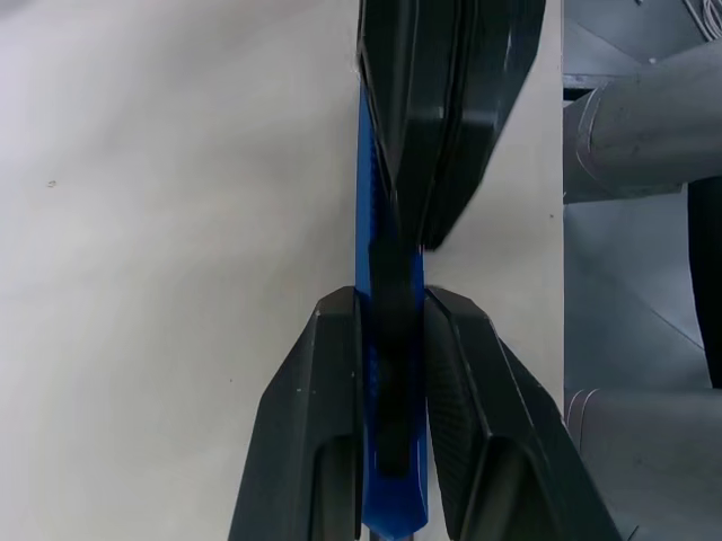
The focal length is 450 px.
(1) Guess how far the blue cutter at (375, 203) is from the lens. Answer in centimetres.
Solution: Around 9.5 cm.
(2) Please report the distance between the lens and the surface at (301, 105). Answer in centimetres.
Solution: Around 15.1 cm.
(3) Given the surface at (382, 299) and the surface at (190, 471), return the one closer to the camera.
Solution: The surface at (382, 299).
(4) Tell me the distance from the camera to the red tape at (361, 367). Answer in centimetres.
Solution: I can't answer that: there isn't a red tape in the photo.
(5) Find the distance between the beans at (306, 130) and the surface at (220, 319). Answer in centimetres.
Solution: I don't see the beans anywhere in the frame.
